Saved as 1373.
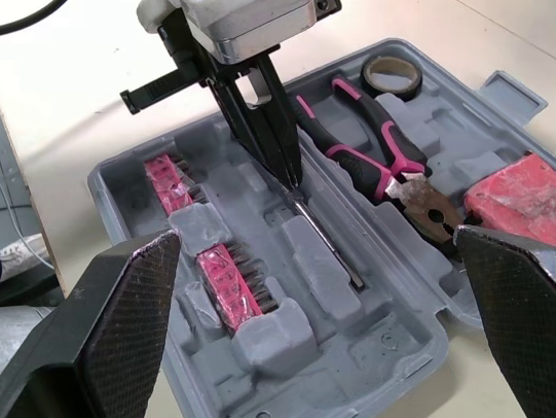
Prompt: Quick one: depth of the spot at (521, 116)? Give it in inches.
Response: 10.0

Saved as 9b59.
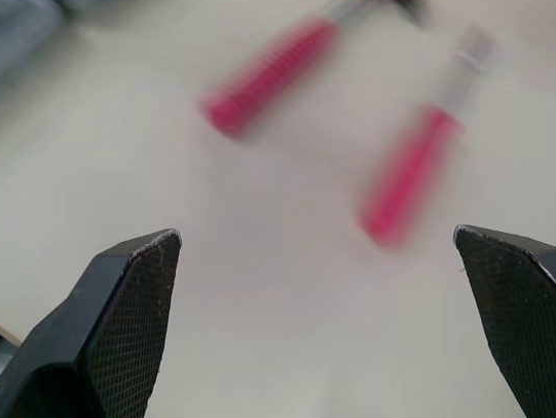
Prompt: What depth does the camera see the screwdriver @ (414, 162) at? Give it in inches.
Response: 8.3

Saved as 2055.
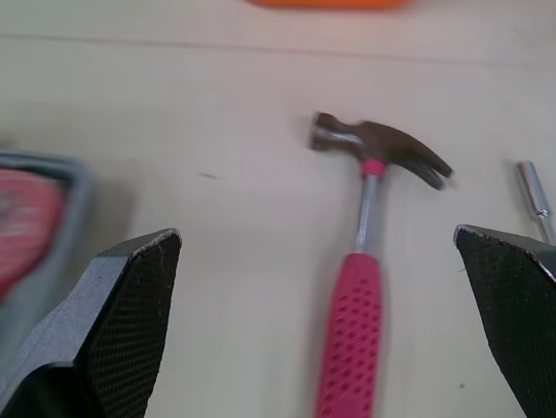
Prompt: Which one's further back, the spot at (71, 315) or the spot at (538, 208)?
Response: spot at (538, 208)

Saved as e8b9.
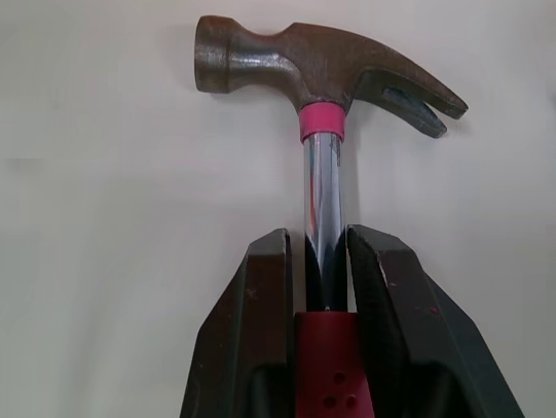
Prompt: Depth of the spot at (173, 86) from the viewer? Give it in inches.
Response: 4.5

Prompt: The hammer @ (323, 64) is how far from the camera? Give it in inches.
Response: 4.1

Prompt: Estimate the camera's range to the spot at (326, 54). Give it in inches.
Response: 4.1

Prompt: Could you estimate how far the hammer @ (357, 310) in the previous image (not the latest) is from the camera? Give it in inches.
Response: 6.5

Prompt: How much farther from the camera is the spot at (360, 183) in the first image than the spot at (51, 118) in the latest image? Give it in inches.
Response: 5.1

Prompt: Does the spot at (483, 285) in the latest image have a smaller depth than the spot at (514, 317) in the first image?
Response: no

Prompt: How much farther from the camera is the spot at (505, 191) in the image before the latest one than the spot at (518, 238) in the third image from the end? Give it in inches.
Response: 4.9

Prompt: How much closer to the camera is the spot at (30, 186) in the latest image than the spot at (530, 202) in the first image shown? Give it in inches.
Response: 4.4

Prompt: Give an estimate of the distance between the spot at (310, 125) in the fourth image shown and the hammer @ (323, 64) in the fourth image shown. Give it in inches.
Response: 0.6

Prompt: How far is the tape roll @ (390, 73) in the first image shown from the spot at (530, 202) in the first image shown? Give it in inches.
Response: 5.5

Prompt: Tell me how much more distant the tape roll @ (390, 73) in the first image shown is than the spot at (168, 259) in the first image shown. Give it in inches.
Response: 8.1

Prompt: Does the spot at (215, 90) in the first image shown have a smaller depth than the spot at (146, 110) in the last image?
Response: no

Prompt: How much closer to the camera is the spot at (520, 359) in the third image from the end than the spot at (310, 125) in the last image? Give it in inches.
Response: 1.1

